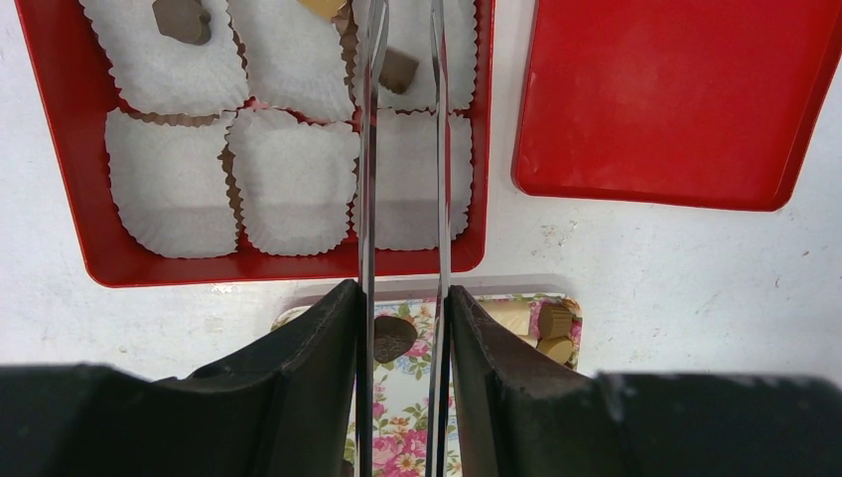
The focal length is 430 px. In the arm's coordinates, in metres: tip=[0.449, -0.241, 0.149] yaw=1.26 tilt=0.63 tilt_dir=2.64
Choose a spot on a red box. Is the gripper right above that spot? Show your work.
Red box: at (71, 65)
Where the gripper would land: (385, 216)
Gap right in the image ≈ -0.146 m
Gap up in the image ≈ 0.083 m
Image right, in the arm's axes = (cos(yaw), sin(yaw)) = (cos(1.26), sin(1.26)) = (0.306, 0.952)
Image up, in the arm's axes = (-sin(yaw), cos(yaw)) = (-0.952, 0.306)
Move = gap right × image right + gap up × image up = -0.146 × (0.306, 0.952) + 0.083 × (-0.952, 0.306) = (-0.124, -0.114) m
Target = tip + move = (0.449, -0.241) + (-0.124, -0.114) = (0.325, -0.355) m
Distance to move = √((-0.124)² + (-0.114)²) = 0.168 m
Lined up (within 0.02 m)? 0.168 ≥ 0.02, so no
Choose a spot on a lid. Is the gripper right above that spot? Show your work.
Lid: at (676, 84)
Where the gripper would land: (385, 216)
Gap right in the image ≈ 0.187 m
Gap up in the image ≈ 0.080 m
Image right, in the arm's axes = (cos(yaw), sin(yaw)) = (cos(1.26), sin(1.26)) = (0.306, 0.952)
Image up, in the arm's axes = (-sin(yaw), cos(yaw)) = (-0.952, 0.306)
Move = gap right × image right + gap up × image up = 0.187 × (0.306, 0.952) + 0.080 × (-0.952, 0.306) = (-0.019, 0.203) m
Target = tip + move = (0.449, -0.241) + (-0.019, 0.203) = (0.430, -0.038) m
Distance to move = √((-0.019)² + 0.203²) = 0.204 m
Lined up (within 0.02 m)? 0.204 ≥ 0.02, so no
